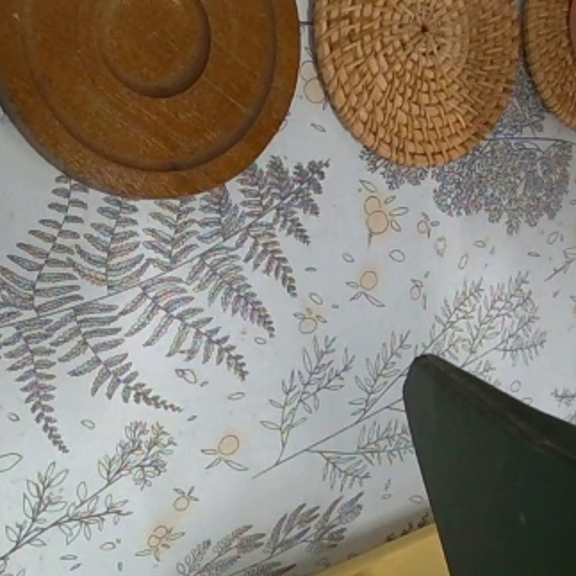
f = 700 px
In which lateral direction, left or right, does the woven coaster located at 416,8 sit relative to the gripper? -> Right.
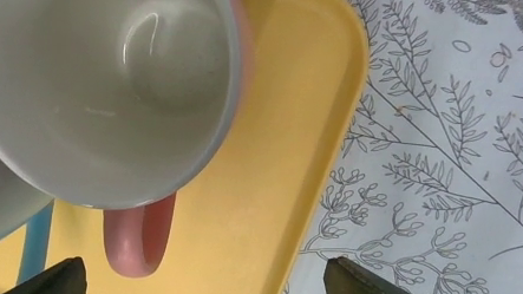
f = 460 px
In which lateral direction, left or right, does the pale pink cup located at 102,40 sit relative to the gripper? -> Left.
